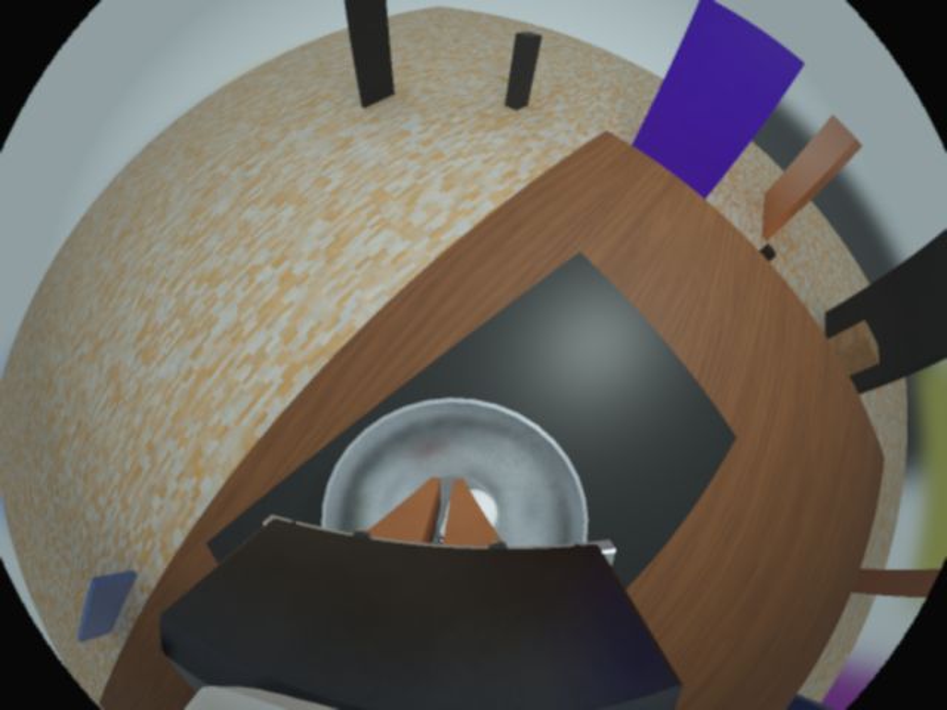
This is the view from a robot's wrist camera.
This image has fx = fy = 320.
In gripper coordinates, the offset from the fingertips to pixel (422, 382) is 3.9 centimeters left, 2.8 centimeters up and 17.4 centimeters forward.
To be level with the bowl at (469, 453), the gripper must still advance 14.5 centimeters.
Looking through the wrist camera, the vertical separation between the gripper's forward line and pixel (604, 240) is 20.2 centimeters up.
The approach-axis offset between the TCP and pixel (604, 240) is 25.4 centimeters.
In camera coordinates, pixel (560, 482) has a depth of 23.8 centimeters.
